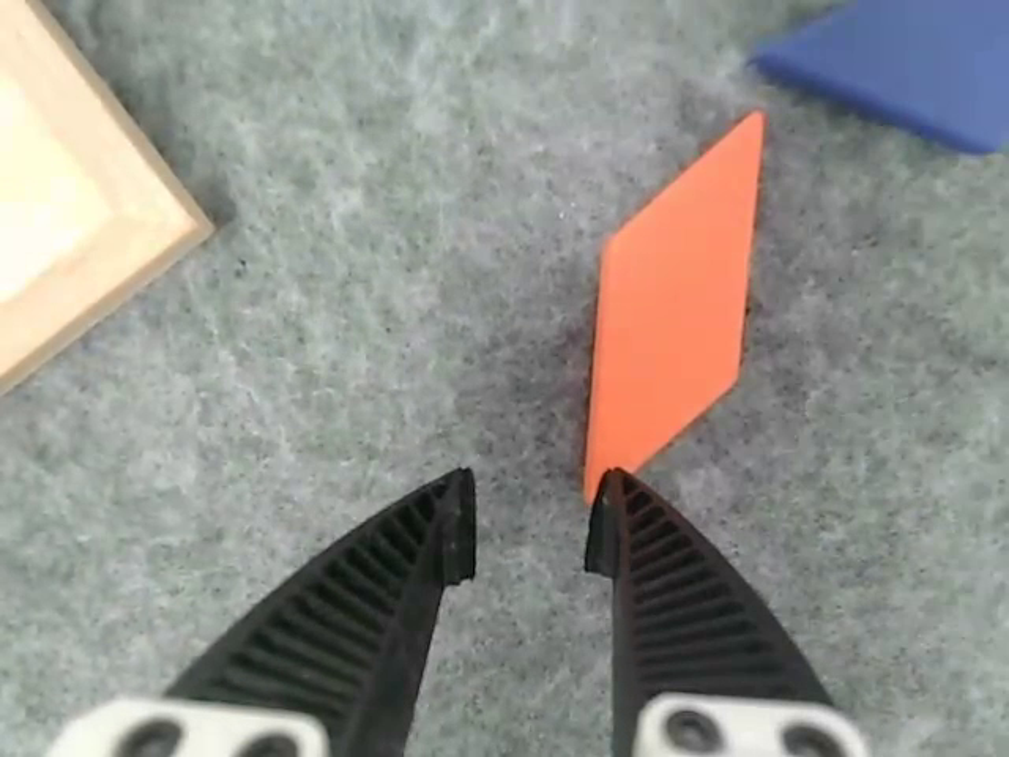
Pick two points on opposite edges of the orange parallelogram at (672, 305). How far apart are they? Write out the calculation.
Actual span ~ 2.6 cm
Opposite edges: (599, 298), (743, 313)
Apparent span = sqrt((743 - 599)**2 + (313 - 298)**2) = 145 px
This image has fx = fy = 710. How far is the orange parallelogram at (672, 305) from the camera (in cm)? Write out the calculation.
Depth = focal length * actual span / apparent span = 710 * 2.6 / 145 = 12.7 cm
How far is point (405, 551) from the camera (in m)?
0.108
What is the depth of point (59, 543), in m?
0.136
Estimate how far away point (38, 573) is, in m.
0.137
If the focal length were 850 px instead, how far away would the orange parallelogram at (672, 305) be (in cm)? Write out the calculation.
Depth = focal length * actual span / apparent span = 850 * 2.6 / 145 = 15.2 cm
